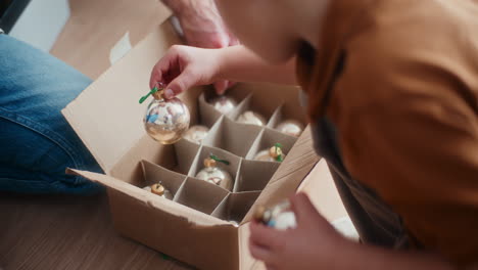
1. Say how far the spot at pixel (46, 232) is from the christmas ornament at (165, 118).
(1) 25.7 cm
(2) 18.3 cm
1
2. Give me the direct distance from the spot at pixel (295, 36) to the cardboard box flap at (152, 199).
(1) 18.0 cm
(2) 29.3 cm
2
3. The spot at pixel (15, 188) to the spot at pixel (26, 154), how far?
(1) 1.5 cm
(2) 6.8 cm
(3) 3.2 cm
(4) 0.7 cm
2
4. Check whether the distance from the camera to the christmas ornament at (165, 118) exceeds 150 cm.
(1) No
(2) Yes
1
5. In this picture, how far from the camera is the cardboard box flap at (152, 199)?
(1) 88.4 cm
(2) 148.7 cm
1
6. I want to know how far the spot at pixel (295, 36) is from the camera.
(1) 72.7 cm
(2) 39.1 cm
1
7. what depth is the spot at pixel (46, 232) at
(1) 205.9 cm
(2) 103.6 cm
2
